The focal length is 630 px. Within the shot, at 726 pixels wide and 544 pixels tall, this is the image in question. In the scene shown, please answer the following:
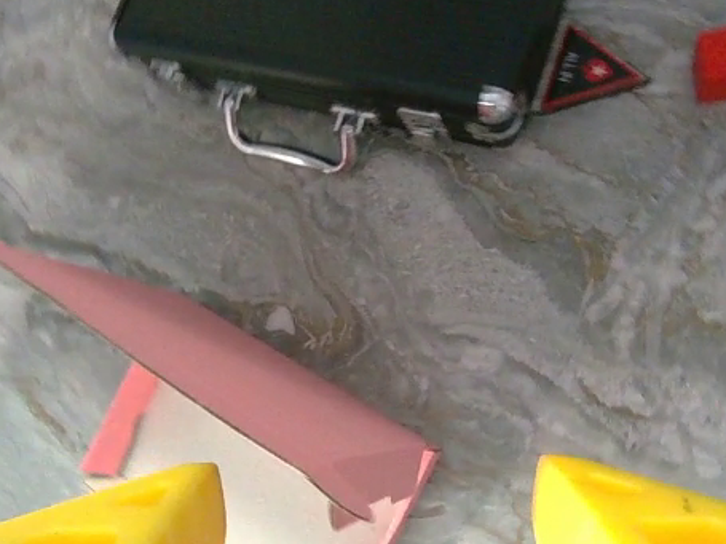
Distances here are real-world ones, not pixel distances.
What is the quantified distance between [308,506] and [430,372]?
109 mm

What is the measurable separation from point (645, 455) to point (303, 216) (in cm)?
25.1

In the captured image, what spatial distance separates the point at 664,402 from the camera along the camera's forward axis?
1.065 ft

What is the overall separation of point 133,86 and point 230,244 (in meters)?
0.17

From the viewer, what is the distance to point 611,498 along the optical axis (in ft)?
0.25

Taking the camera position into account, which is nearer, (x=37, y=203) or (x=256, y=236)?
(x=256, y=236)

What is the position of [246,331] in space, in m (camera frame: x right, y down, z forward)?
(-0.078, 0.039, 0.420)

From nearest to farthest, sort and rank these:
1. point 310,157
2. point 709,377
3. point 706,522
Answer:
point 706,522 < point 709,377 < point 310,157

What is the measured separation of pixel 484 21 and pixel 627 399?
219 millimetres

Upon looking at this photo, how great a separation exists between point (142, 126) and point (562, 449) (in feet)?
1.26

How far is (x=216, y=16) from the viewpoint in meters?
0.40

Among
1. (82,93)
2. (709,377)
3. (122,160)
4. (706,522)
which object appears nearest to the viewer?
(706,522)

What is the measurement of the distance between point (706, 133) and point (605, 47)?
7.8cm

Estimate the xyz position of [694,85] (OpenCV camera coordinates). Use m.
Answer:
(0.191, -0.108, 0.351)

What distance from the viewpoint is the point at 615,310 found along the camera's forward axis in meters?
0.34

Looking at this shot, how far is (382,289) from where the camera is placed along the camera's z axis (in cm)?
39.3

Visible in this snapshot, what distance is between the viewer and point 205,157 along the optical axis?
0.46m

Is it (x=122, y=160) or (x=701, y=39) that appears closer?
(x=701, y=39)

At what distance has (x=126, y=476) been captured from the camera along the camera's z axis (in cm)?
42.8

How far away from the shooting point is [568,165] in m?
0.37

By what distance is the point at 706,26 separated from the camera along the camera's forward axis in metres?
0.36

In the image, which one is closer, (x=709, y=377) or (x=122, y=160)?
(x=709, y=377)

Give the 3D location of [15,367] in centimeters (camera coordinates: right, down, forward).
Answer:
(-26.8, 7.4, 48.3)
